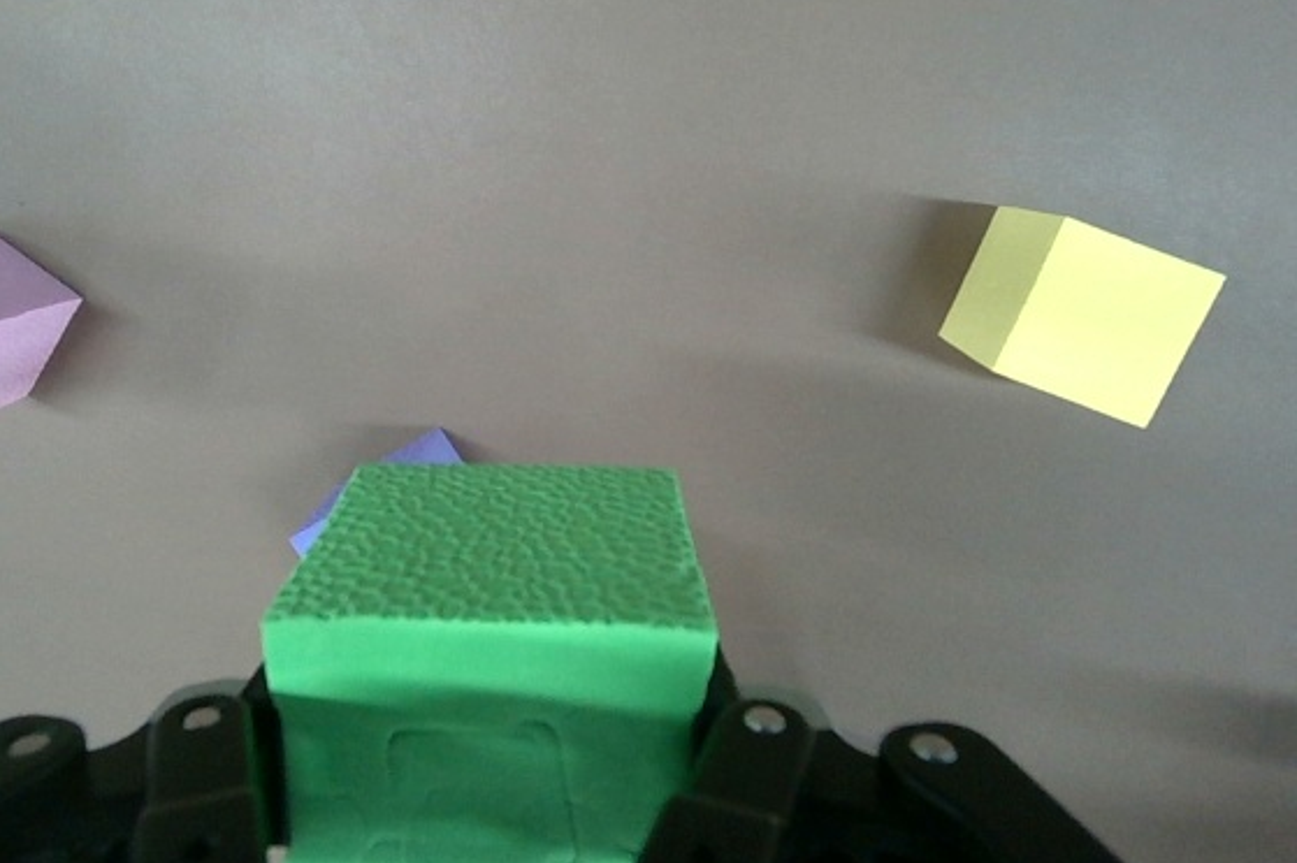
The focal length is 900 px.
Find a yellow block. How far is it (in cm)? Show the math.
Position in the image: (1077, 312)
Edges: (1049, 393), (1109, 232)
Size in the image = √((1109 − 1049)² + (393 − 232)²) = 172 px
Actual size ≈ 6.0 cm
Distance = focal length × actual size ÷ size in the image = 900 × 6.0 ÷ 172 = 31.4 cm
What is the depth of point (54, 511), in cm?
44.4
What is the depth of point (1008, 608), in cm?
40.8
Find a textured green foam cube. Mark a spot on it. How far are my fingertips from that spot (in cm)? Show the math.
Where the fingertips would meet: at (505, 667), depth ≈ 16.4 cm
Textured green foam cube: at (490, 641), depth ≈ 11.4 cm
Forward = object depth − fingertip depth = 11.4 − 16.4 = -5.0 cm
Right of the fingertips ≈ 0.1 cm
Down from the fingertips ≈ -2.2 cm
Straight-line distance = √(forward² + right² + down²) = √((-5.0)² + 0.1² + (-2.2)²) = 5.5 cm
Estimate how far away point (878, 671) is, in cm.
42.0
